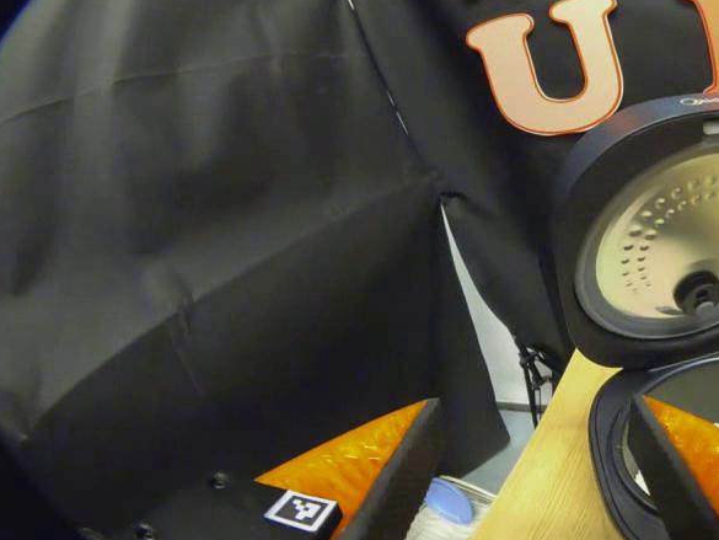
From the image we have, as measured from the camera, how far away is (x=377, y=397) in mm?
822

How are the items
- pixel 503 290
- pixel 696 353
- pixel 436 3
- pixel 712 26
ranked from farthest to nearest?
pixel 503 290, pixel 436 3, pixel 712 26, pixel 696 353

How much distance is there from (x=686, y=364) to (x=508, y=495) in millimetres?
291

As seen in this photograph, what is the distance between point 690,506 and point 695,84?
73.0 cm

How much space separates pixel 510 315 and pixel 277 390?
757 millimetres

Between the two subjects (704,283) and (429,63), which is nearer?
(704,283)

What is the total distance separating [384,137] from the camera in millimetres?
920

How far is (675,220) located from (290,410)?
0.654 m

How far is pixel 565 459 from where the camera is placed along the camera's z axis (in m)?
0.399

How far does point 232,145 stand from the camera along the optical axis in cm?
65.7

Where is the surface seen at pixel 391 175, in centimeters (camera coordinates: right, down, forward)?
(6.7, -25.2, 91.3)

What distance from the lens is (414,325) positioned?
0.941 meters

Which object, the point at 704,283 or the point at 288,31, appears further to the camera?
the point at 288,31

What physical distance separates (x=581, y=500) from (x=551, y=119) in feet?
2.528

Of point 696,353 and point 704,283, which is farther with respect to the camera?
point 696,353

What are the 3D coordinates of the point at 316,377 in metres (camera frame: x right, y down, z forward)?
(-0.092, 0.218, 0.708)

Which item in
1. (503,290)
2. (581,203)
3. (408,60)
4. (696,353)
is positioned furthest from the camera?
(503,290)

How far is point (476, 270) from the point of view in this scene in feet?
3.488

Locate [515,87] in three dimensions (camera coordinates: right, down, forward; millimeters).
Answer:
(300, -446, 707)

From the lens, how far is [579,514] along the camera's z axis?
12.17 inches

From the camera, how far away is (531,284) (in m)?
1.022

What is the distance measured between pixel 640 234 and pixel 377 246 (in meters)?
0.653

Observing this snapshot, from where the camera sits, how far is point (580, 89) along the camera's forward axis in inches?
23.37
